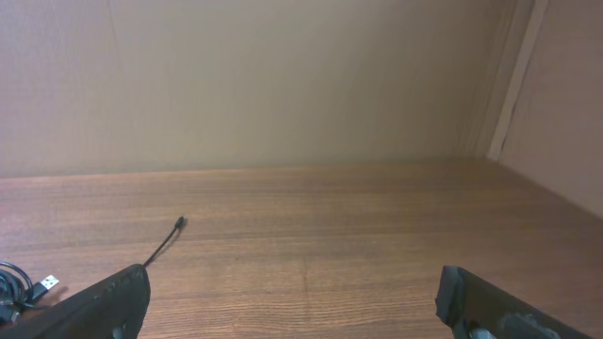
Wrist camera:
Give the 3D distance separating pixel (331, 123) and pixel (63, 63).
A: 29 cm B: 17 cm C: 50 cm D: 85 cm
C: 50 cm
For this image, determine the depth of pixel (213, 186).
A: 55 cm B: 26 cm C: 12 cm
A: 55 cm
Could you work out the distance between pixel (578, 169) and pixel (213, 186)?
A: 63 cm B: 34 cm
A: 63 cm
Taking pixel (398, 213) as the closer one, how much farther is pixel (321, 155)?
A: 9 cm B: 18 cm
B: 18 cm
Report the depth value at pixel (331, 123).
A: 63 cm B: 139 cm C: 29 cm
A: 63 cm
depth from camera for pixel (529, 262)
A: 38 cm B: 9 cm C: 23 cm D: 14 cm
A: 38 cm
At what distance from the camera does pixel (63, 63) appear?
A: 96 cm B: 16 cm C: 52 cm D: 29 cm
C: 52 cm
